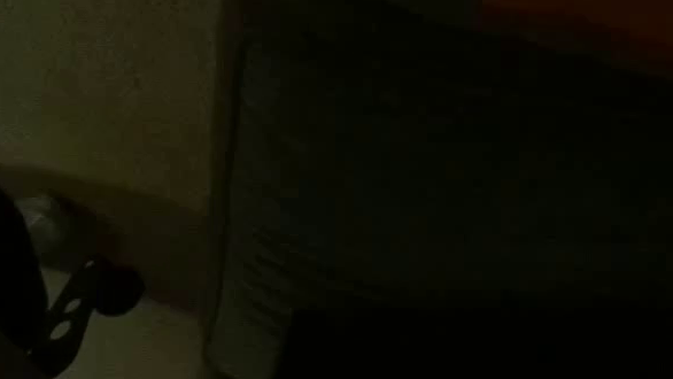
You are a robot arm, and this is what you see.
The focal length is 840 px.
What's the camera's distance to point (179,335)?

~1706 millimeters.

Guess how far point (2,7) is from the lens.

~1232 millimeters.

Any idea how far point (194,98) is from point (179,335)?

~618 millimeters.

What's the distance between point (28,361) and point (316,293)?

~448 millimeters.

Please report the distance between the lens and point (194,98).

~1275 millimeters.

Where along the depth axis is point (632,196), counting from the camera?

~678 millimeters.

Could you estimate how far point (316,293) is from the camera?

~848 millimeters.

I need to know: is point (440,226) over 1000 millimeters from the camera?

No.

